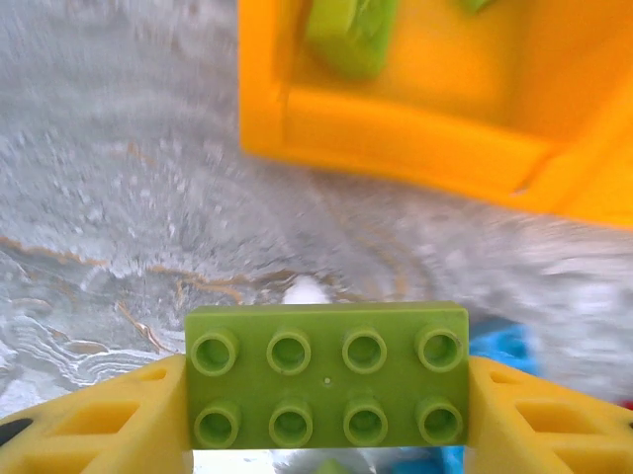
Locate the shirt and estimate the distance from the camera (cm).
Shirt not found
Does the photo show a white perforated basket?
No
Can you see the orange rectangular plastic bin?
Yes
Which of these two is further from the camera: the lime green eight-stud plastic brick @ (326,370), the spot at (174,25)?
spot at (174,25)
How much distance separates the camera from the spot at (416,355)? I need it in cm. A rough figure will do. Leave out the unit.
8
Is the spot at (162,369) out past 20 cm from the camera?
No
